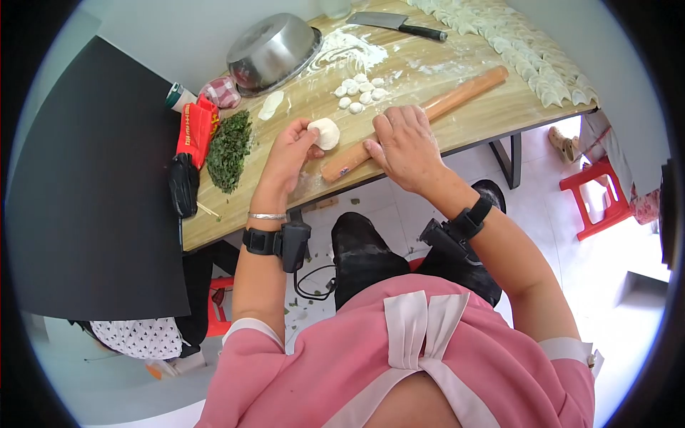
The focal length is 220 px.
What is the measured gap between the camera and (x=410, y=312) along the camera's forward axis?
233 millimetres

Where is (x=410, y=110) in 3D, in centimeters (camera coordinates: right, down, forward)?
(9.9, -14.9, 28.0)

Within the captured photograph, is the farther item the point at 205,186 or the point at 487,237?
the point at 205,186

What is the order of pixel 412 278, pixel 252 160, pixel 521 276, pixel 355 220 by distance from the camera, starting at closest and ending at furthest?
pixel 521 276
pixel 412 278
pixel 252 160
pixel 355 220

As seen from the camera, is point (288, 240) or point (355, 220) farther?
point (355, 220)

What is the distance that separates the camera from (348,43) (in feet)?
1.351

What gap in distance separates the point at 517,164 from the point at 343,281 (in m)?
0.895

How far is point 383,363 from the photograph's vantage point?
0.173 metres

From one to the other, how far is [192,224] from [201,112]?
29.3 centimetres

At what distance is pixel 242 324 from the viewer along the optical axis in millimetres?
248

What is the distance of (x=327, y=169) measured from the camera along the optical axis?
0.332 metres

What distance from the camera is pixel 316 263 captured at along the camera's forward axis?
1129 millimetres

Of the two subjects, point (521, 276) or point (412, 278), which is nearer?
point (521, 276)

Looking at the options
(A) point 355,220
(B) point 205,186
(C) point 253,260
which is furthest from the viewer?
(A) point 355,220

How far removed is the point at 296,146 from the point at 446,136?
23.2cm

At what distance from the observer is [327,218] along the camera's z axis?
112.0cm

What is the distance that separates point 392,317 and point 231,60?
0.643 m

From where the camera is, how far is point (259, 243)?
29.4cm

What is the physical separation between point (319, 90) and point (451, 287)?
463 mm

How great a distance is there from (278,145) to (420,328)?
30.4cm

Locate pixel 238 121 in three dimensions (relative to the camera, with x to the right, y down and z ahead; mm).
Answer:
(-249, -224, 456)

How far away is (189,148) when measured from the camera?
511 mm

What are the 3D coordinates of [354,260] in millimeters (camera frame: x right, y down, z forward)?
(32, 114, 534)
